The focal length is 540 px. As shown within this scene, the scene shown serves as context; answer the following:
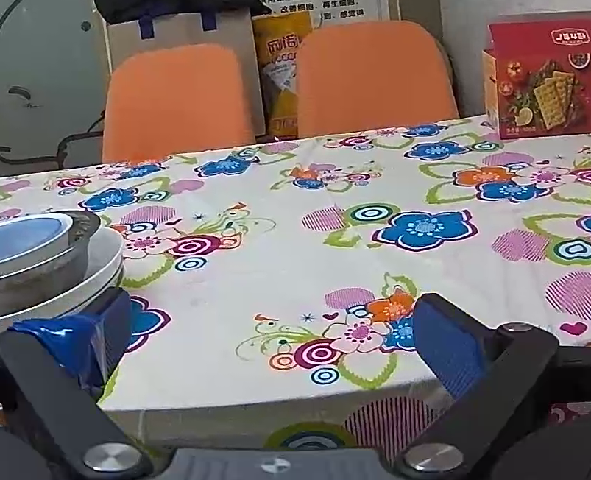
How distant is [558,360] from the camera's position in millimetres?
88

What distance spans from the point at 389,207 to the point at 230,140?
720 millimetres

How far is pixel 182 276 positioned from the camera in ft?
1.446

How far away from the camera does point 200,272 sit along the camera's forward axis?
17.50 inches

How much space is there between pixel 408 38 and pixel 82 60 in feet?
3.524

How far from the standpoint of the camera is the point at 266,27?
151.9cm

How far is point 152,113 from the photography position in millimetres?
1204

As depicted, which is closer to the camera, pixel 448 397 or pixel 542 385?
pixel 542 385

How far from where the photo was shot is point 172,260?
47.1 centimetres

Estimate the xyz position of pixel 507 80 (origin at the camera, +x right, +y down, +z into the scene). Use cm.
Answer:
(27.6, -19.9, 65.1)

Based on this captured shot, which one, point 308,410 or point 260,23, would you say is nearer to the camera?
point 308,410

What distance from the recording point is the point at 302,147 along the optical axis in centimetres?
77.0

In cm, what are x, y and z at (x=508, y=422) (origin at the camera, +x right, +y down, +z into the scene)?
(2.9, 2.5, 6.8)

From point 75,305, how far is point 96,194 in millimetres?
375

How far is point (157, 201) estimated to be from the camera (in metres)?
0.626

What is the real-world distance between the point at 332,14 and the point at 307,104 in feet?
1.798

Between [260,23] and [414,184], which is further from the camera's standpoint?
[260,23]

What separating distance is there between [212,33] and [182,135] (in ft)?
1.309

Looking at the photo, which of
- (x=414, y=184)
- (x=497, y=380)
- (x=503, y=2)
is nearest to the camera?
(x=497, y=380)

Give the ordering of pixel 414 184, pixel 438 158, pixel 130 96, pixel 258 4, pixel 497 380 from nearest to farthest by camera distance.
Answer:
pixel 497 380, pixel 414 184, pixel 438 158, pixel 130 96, pixel 258 4

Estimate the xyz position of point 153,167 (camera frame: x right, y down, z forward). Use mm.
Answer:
(-204, -102, 769)

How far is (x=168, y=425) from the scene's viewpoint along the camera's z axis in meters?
0.296

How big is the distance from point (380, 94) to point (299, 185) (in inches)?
26.20
